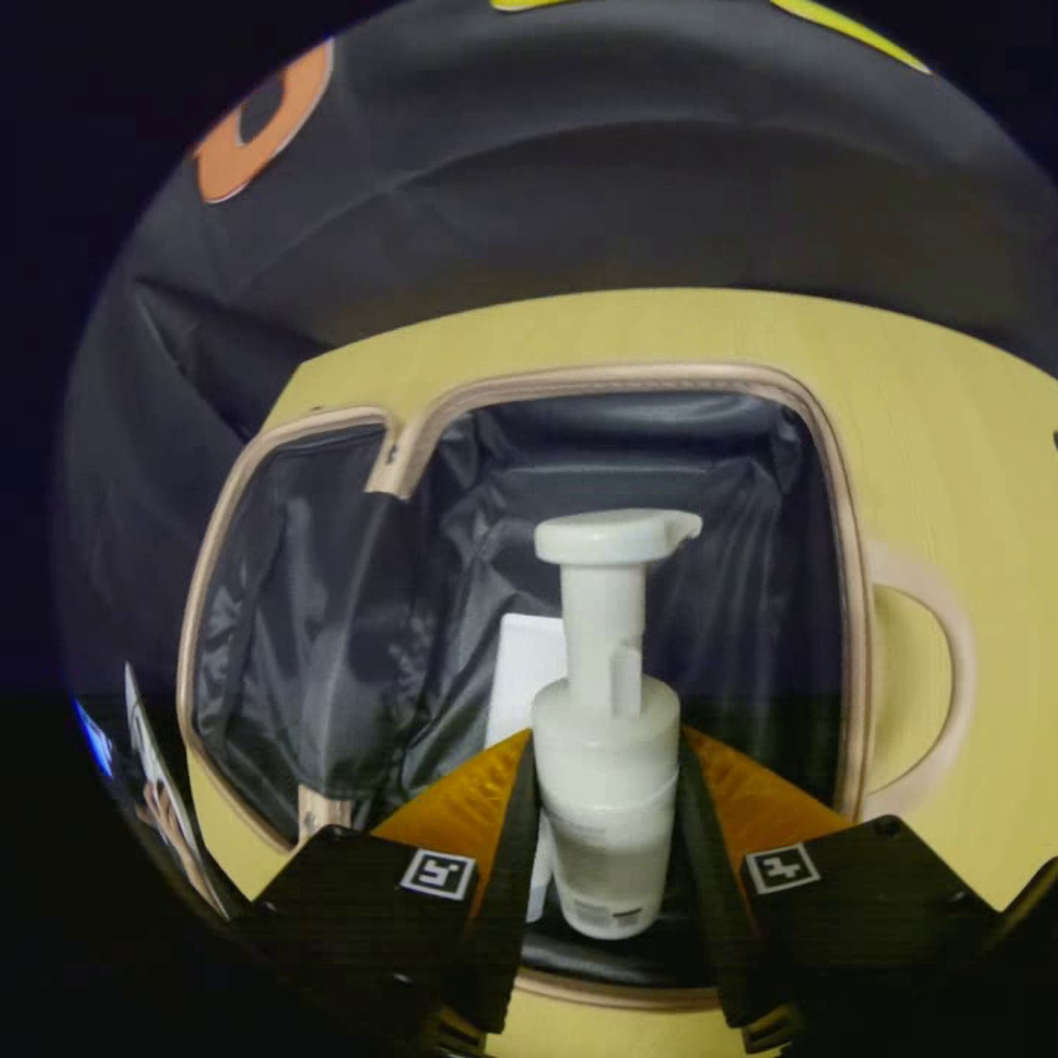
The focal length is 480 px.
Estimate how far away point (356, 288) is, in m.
0.358
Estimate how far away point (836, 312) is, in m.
0.335
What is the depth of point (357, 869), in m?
0.063
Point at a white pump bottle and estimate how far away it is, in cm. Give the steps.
Location: (609, 707)
Opposite edges: (531, 722), (678, 725)
Span in pixels = sqrt((678 - 531)**2 + (725 - 722)**2) = 147 px
Actual span ~ 3.5 cm
Distance = focal length * actual span / span in pixels = 480 * 3.5 / 147 = 11.4 cm
